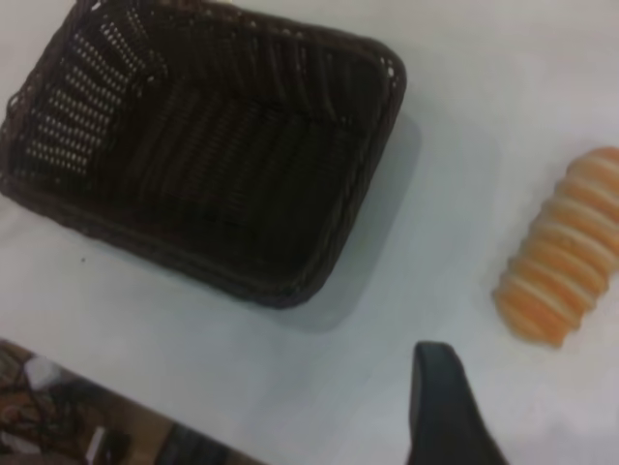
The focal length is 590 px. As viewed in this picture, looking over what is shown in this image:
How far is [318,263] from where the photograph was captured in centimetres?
39.1

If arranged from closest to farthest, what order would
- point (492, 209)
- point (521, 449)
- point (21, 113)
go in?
point (521, 449) → point (492, 209) → point (21, 113)

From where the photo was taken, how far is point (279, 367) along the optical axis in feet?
1.516

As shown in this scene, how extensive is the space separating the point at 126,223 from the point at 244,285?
10.8 centimetres

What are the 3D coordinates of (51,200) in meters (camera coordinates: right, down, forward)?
(-0.189, -0.028, 0.444)

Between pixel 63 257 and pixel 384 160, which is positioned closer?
pixel 384 160

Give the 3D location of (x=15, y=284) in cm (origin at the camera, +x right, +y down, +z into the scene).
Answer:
(-26.9, 4.4, 55.4)

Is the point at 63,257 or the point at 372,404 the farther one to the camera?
the point at 63,257

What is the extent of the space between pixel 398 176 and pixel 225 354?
0.203 m

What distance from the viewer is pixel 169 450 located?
1.289 meters

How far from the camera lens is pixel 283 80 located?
491 mm

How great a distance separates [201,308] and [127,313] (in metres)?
0.070

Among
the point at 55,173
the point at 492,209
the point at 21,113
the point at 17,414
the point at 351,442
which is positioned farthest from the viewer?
the point at 17,414

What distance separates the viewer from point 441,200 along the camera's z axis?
473 mm

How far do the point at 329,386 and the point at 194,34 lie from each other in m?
0.307

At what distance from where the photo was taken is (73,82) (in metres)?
0.523

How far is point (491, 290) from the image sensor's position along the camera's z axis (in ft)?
1.442

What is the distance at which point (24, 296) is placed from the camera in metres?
0.547

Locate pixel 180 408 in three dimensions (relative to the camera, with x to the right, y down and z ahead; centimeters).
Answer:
(-9.9, 13.7, 47.2)

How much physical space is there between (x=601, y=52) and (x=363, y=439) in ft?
1.178

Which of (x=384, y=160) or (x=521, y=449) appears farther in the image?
(x=384, y=160)

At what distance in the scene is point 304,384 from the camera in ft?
1.486

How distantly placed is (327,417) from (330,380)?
0.087ft
